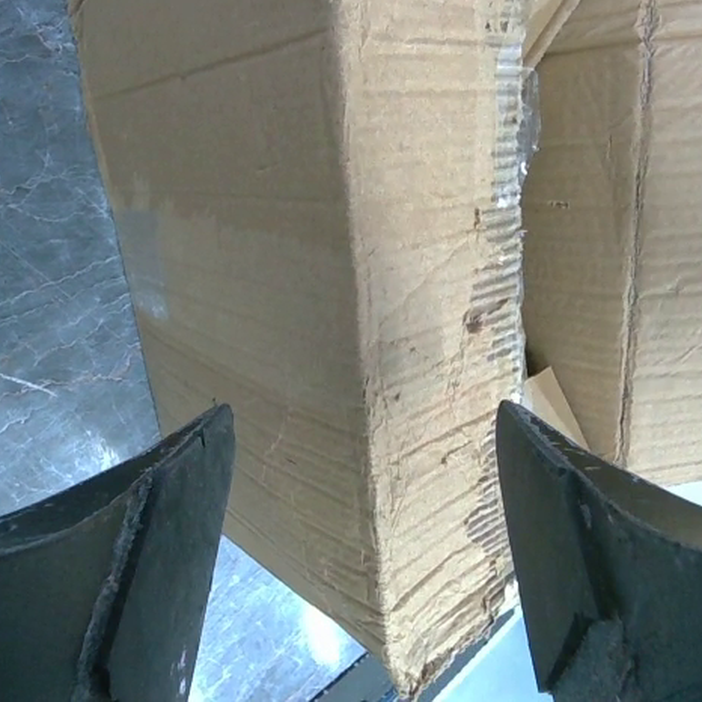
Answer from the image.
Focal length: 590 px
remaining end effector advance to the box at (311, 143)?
about 1.7 inches
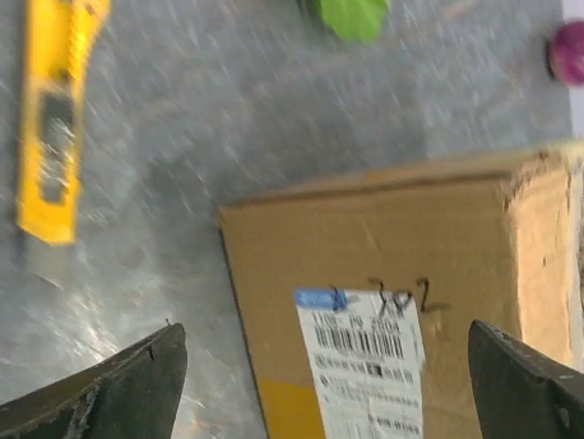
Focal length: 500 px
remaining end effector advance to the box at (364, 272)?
about 2.6 inches
